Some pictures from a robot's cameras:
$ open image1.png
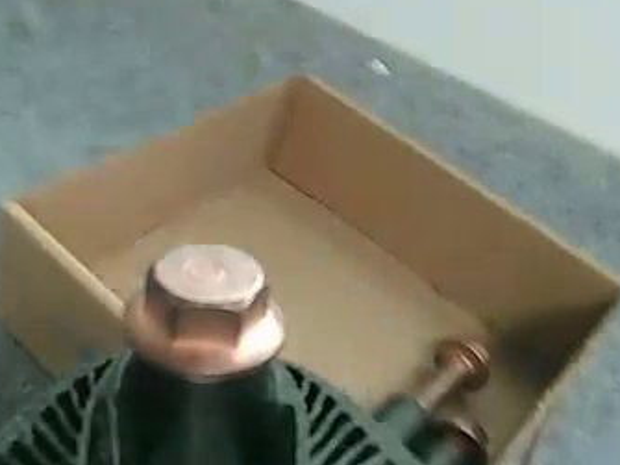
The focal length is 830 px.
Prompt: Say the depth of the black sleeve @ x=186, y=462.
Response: Somewhere near 11.3 centimeters.

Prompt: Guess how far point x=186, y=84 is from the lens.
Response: It's about 41.0 centimeters away.

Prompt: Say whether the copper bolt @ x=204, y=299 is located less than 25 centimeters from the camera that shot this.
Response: Yes

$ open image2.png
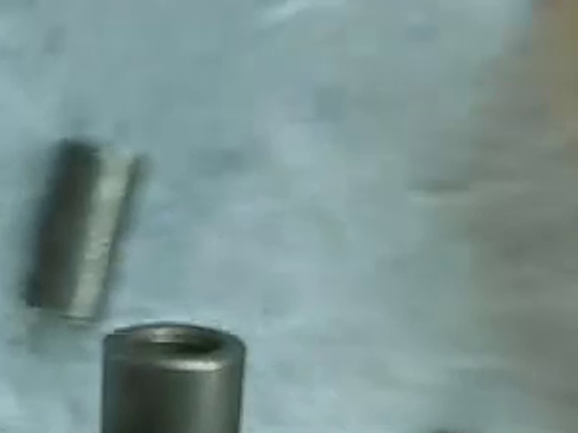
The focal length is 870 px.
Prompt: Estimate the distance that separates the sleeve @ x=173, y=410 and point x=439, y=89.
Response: Around 10.5 centimeters, point to point.

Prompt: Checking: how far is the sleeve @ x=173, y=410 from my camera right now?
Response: Maybe 10.3 centimeters.

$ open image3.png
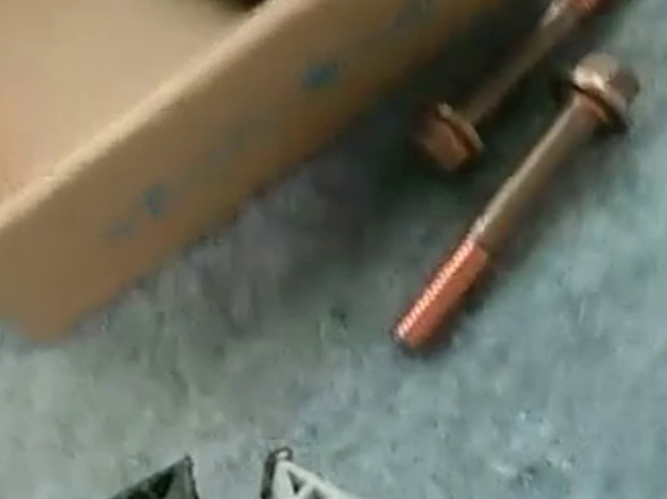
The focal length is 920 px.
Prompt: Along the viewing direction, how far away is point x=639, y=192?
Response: It's 20.9 centimeters away.

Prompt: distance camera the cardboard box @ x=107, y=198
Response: That's 19.5 centimeters.

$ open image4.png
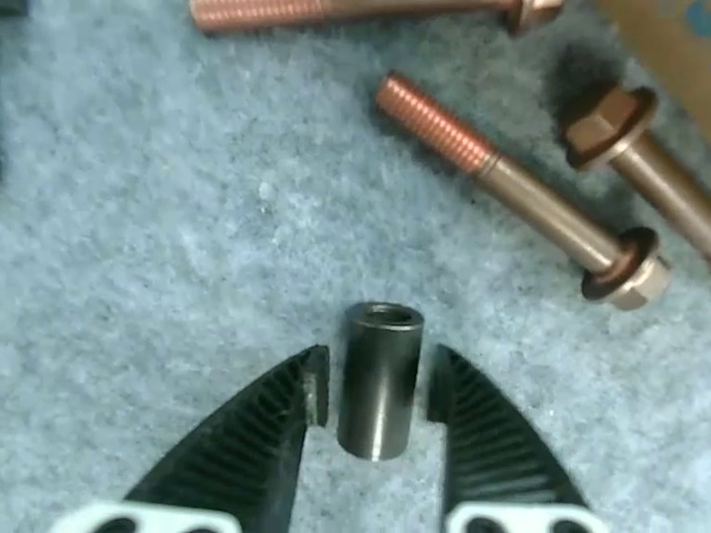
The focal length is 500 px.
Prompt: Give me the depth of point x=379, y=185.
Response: Somewhere near 11.7 centimeters.

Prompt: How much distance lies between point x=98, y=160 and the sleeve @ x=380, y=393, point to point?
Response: Roughly 8.3 centimeters in a straight line.

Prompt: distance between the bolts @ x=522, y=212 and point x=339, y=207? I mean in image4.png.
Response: I'd say 4.2 centimeters.

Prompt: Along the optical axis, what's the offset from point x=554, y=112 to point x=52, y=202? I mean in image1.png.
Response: Roughly -20.5 centimeters.

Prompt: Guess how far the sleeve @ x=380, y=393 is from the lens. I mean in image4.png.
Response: Somewhere near 11.2 centimeters.

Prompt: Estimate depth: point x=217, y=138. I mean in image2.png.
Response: Point x=217, y=138 sits about 18.2 centimeters away.

